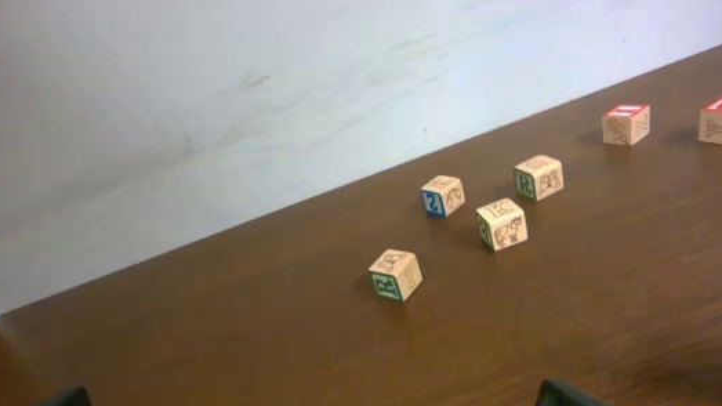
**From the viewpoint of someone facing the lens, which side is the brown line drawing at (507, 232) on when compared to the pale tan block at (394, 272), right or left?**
left

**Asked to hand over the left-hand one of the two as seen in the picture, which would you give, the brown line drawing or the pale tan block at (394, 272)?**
the pale tan block

